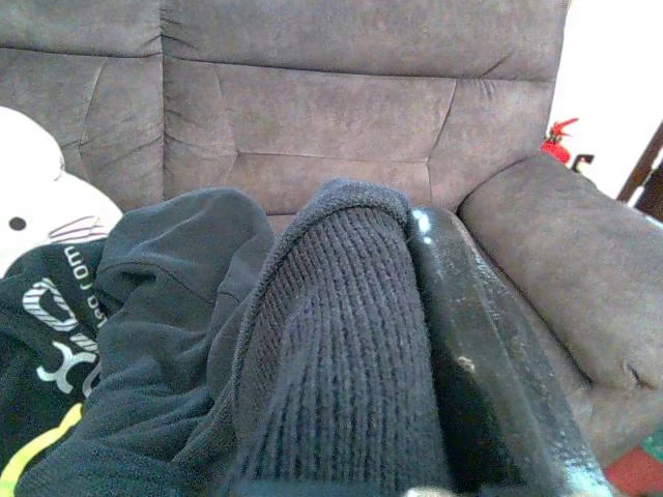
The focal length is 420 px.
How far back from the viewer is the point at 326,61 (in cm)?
86.5

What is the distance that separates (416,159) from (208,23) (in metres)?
0.506

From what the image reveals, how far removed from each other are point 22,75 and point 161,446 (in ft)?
3.025

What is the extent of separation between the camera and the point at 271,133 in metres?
0.861

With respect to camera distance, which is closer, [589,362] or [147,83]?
[589,362]

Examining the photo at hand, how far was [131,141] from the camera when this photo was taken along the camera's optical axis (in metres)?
0.829

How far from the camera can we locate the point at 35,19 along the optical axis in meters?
0.752

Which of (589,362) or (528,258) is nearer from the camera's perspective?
(589,362)

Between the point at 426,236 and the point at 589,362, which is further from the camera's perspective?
the point at 589,362

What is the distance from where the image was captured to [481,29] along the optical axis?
0.891m

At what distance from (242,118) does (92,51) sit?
299 mm

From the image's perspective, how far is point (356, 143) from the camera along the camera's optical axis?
0.893 meters

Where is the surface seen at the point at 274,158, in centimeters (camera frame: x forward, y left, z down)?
(87.0, 12.4, -17.3)

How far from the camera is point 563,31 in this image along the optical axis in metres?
0.954

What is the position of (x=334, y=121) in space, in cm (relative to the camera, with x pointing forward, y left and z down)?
(87.7, 0.0, -25.2)

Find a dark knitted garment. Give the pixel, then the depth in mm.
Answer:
[333, 341], 56 mm

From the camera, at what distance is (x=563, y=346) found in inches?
28.13

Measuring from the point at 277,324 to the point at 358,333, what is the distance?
16mm
